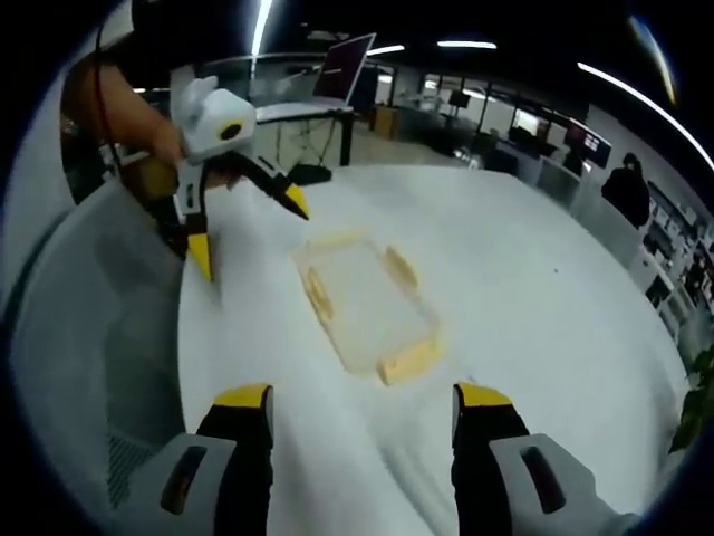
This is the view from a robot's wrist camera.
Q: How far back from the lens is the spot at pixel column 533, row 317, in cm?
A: Approximately 25.7 centimeters.
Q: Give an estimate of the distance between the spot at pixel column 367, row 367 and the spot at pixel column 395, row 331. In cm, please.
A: Around 5.0 centimeters, point to point.
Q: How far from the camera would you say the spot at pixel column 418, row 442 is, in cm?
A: 15.0 centimeters from the camera.
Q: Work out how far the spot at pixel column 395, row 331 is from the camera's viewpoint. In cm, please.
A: 22.9 centimeters, roughly.
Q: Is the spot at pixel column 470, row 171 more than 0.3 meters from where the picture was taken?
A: Yes
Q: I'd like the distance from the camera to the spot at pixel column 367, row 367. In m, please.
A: I'd say 0.198 meters.
